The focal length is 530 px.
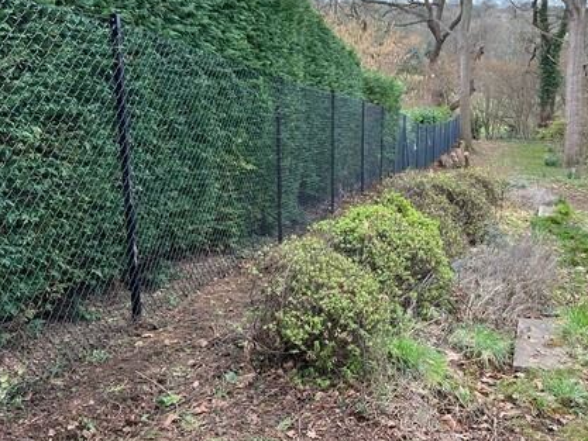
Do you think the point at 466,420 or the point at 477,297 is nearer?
the point at 466,420

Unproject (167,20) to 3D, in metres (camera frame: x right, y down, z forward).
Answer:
(-0.99, -1.57, 4.12)

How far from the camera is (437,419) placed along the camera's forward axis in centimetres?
252

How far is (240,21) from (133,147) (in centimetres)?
200

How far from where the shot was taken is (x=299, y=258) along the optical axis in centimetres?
304

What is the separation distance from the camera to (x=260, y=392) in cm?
263

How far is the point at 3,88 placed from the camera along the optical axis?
8.83 ft

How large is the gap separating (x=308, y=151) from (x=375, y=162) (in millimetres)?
3933

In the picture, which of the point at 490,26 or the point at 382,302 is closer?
the point at 382,302

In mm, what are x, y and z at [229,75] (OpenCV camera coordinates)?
(-583, -1318, 4761)

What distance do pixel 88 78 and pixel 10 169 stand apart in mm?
764

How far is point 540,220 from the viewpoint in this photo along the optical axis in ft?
24.2

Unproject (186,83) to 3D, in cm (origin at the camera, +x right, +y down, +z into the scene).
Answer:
(-85, -109, 420)

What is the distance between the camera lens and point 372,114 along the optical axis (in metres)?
9.74

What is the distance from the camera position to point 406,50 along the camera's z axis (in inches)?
936

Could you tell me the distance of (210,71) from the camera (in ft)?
14.8

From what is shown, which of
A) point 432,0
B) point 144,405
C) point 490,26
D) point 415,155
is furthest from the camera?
point 490,26

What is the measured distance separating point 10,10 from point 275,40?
3.54 metres

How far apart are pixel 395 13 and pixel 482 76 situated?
7140 millimetres

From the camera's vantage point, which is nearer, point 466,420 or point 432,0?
point 466,420

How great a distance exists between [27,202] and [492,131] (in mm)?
29509

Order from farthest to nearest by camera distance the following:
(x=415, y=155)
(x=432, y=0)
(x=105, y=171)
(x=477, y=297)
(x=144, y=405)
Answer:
(x=432, y=0)
(x=415, y=155)
(x=477, y=297)
(x=105, y=171)
(x=144, y=405)

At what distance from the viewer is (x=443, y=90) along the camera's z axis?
86.4ft
